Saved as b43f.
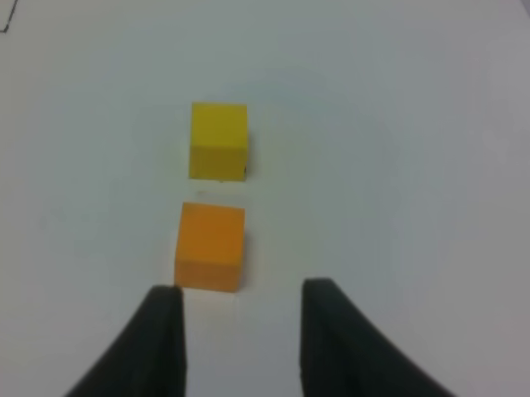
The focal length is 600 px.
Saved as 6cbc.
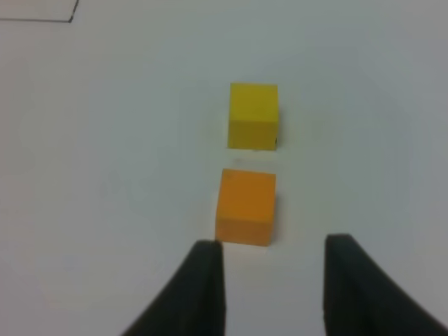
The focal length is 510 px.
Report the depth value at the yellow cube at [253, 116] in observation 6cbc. I'd estimate 414 mm.
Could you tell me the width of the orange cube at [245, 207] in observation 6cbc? Close to 40 mm.
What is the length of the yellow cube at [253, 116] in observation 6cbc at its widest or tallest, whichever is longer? It's about 56 mm long.
